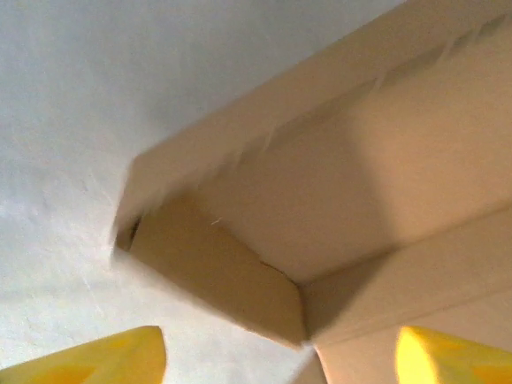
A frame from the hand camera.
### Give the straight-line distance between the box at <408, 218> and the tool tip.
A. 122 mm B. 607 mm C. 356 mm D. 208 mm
A

